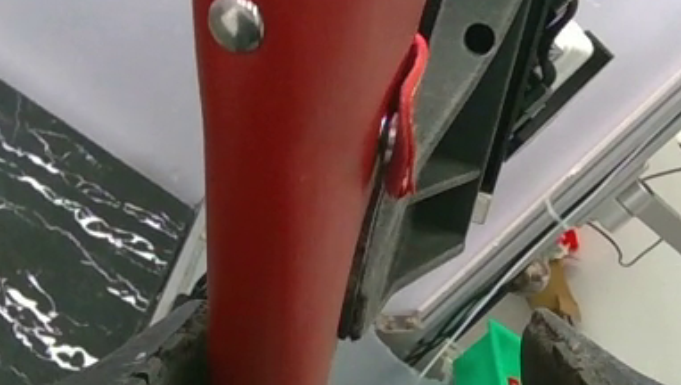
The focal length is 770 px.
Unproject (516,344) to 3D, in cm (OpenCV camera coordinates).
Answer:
(21.7, 18.8, 93.2)

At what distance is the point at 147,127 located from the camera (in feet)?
2.72

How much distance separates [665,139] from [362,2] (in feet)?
2.48

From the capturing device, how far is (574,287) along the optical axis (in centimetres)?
369.1

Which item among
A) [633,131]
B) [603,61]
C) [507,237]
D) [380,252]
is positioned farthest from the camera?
[507,237]

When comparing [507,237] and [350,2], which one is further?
[507,237]

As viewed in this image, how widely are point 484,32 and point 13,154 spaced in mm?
605

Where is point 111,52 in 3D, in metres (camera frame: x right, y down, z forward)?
(-0.229, -0.140, 0.793)

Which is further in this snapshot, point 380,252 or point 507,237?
point 507,237

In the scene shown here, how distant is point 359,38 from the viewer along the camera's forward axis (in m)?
0.10

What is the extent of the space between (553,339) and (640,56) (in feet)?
2.36

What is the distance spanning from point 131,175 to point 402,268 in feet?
2.13

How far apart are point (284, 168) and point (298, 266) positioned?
1.7 cm

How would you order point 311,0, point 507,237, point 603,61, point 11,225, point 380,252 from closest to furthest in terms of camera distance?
point 311,0 < point 380,252 < point 603,61 < point 11,225 < point 507,237

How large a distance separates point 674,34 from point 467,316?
378mm

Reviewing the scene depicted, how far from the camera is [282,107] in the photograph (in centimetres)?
9.4

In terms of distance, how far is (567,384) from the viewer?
105 mm

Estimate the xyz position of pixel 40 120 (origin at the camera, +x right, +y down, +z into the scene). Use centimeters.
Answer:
(-29.1, -6.9, 76.6)

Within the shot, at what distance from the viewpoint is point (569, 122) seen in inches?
31.58

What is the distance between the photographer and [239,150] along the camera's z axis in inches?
3.86

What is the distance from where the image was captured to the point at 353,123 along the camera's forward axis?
0.11 metres

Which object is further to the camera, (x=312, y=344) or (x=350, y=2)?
(x=312, y=344)

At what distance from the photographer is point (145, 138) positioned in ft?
2.74
